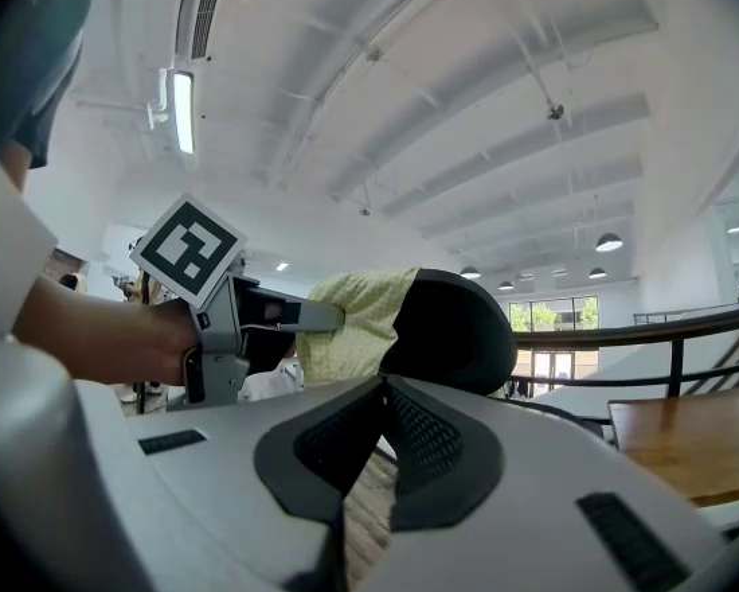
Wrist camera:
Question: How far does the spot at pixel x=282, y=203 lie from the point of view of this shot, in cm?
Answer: Close to 362.5 centimeters.

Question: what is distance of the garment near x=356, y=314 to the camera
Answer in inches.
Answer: The depth is 7.8 inches.

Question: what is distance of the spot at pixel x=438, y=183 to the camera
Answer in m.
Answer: 3.398 meters, roughly.

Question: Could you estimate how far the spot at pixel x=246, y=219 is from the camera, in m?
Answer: 3.384 meters or so.

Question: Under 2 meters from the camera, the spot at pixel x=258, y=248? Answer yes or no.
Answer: No

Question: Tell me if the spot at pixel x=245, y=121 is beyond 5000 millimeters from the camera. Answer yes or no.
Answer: No

